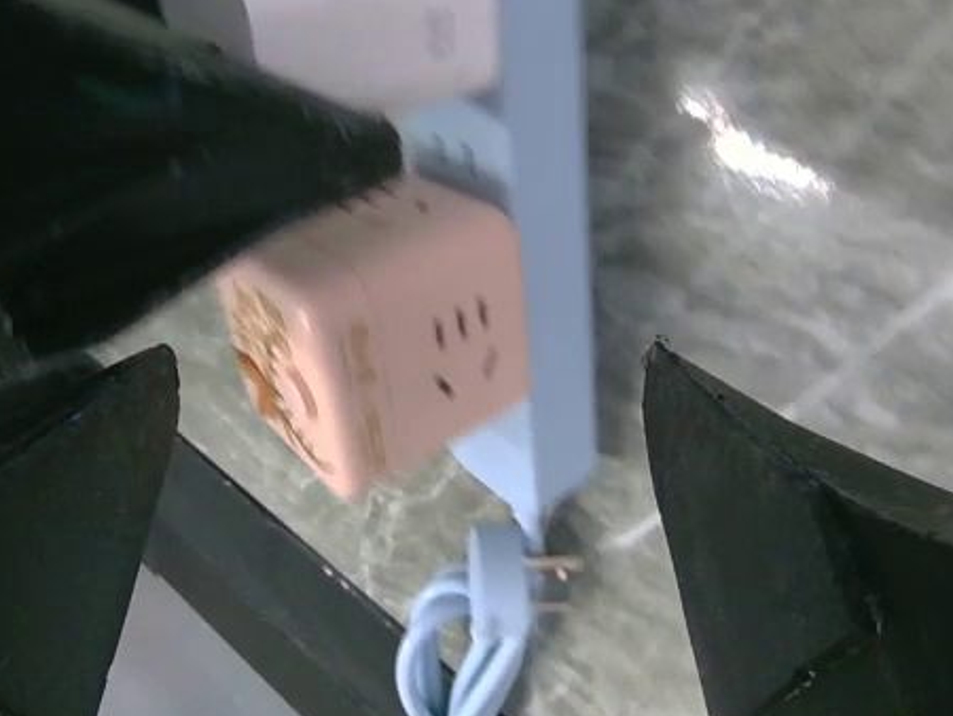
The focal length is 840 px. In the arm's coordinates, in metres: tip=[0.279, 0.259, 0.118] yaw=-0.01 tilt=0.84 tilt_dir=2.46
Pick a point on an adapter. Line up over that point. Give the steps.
Adapter: pixel (380, 335)
Where the gripper would land: (677, 218)
Offset right in the picture ~ -0.021 m
Offset up in the picture ~ -0.007 m
Picture right, in the arm's axes = (cos(yaw), sin(yaw)) = (cos(-0.01), sin(-0.01)) = (1.000, -0.010)
Picture up, in the arm's axes = (-sin(yaw), cos(yaw)) = (0.010, 1.000)
Move = offset right * picture right + offset up * picture up = -0.021 * (1.000, -0.010) + (-0.007) * (0.010, 1.000) = (-0.021, -0.007) m
New position = tip + move = (0.279, 0.259) + (-0.021, -0.007) = (0.258, 0.252) m
Length of the move = sqrt((-0.021)**2 + (-0.007)**2) = 0.022 m
Lined up before moving (within 0.02 m)? 0.022 >= 0.02, so no
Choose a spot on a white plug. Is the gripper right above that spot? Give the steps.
White plug: pixel (384, 28)
Where the gripper would land: (677, 218)
Offset right in the picture ~ -0.028 m
Offset up in the picture ~ 0.054 m
Picture right, in the arm's axes = (cos(yaw), sin(yaw)) = (cos(-0.01), sin(-0.01)) = (1.000, -0.010)
Picture up, in the arm's axes = (-sin(yaw), cos(yaw)) = (0.010, 1.000)
Move = offset right * picture right + offset up * picture up = -0.028 * (1.000, -0.010) + 0.054 * (0.010, 1.000) = (-0.027, 0.054) m
New position = tip + move = (0.279, 0.259) + (-0.027, 0.054) = (0.252, 0.313) m
Length of the move = sqrt((-0.027)**2 + 0.054**2) = 0.060 m
Lined up (within 0.02 m)? 0.060 >= 0.02, so no
